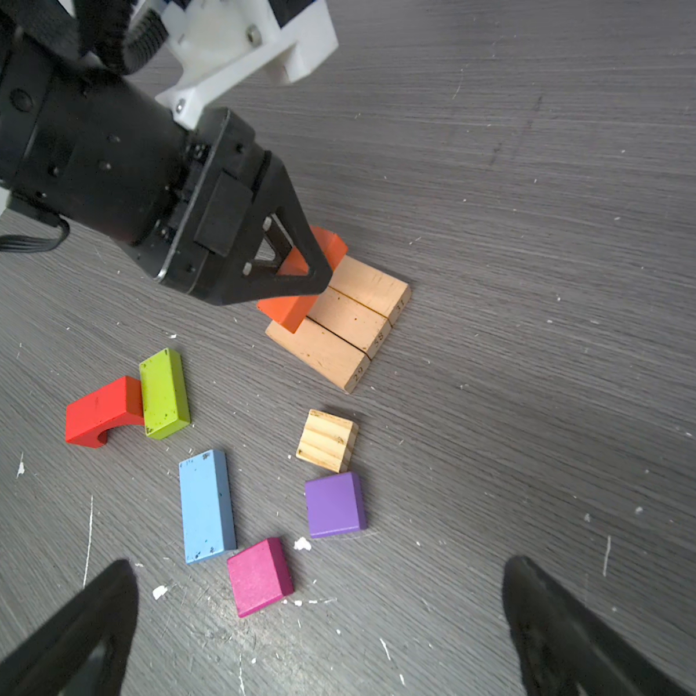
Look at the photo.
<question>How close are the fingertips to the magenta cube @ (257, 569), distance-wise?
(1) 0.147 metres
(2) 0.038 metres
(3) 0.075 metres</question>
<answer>(1)</answer>
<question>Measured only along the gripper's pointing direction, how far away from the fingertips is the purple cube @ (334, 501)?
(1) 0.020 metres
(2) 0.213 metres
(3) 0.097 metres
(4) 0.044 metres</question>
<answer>(3)</answer>
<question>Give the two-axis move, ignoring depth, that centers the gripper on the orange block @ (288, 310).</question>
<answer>0.018 metres left / 0.003 metres up</answer>
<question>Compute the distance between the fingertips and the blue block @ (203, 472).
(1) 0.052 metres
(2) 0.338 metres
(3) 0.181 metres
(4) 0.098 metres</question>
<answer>(3)</answer>
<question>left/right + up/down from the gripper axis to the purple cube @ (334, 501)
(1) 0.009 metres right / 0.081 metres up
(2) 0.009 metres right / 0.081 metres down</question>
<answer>(2)</answer>
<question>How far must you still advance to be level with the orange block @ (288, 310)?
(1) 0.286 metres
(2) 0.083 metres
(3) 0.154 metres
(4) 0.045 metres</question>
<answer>(3)</answer>
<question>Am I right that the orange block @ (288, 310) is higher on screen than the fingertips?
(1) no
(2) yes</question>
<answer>(2)</answer>
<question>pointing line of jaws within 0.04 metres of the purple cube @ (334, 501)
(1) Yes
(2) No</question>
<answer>(2)</answer>
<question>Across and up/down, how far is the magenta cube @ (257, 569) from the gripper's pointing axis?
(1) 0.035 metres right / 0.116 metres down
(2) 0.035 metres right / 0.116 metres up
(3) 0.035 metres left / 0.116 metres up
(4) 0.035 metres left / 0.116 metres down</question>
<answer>(4)</answer>
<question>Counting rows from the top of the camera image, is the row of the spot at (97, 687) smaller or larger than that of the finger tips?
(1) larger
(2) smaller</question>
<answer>(1)</answer>
